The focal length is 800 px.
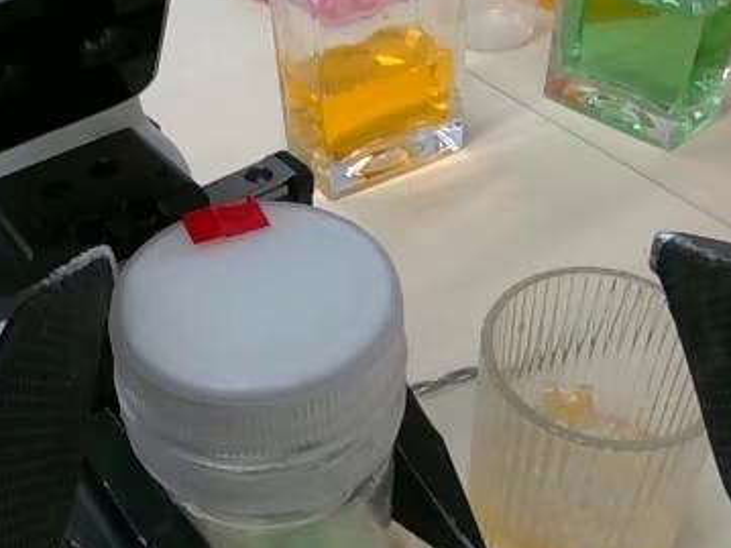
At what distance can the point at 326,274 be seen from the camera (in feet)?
0.370

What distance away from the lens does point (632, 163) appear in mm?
458

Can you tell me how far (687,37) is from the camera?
1.406ft

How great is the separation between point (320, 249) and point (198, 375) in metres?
0.028

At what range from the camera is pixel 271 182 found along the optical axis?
7.20 inches

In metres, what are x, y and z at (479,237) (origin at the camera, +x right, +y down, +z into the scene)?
(0.057, -0.019, 0.414)

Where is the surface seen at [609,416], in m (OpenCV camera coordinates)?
(0.076, 0.044, 0.259)

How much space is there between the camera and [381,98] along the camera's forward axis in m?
0.419

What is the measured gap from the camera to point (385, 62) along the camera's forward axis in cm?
40.7

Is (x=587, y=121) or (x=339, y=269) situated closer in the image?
(x=339, y=269)

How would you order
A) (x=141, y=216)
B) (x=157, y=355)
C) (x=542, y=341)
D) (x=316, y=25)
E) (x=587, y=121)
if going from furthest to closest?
(x=587, y=121) > (x=316, y=25) > (x=542, y=341) > (x=141, y=216) > (x=157, y=355)

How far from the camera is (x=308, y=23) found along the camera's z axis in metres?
0.391

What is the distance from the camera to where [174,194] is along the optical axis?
0.157 m

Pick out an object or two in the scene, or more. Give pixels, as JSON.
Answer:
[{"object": "glass", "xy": [573, 434]}]

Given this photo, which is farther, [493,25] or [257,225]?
[493,25]

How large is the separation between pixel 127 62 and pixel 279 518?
8.2cm

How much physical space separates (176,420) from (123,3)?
6.7cm
